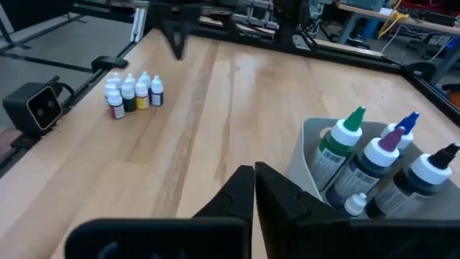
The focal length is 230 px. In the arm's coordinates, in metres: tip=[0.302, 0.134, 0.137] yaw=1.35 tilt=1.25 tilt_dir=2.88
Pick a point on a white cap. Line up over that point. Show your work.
White cap: pixel (430, 173)
Spot straight below the gripper: below the picture
Error right in the picture ≈ 0.182 m
Error up in the picture ≈ 0.069 m
Picture right, in the arm's axes = (cos(yaw), sin(yaw)) = (cos(1.35), sin(1.35)) = (0.219, 0.976)
Picture up, in the arm's axes = (-sin(yaw), cos(yaw)) = (-0.976, 0.219)
Move = error right × picture right + error up × picture up = 0.182 × (0.219, 0.976) + 0.069 × (-0.976, 0.219) = (-0.027, 0.193) m
Goal = tip + move = (0.302, 0.134) + (-0.027, 0.193) = (0.275, 0.327) m
Length of the move = √((-0.027)² + 0.193²) = 0.195 m
Lined up already (within 0.02 m)? 0.195 ≥ 0.02, so no
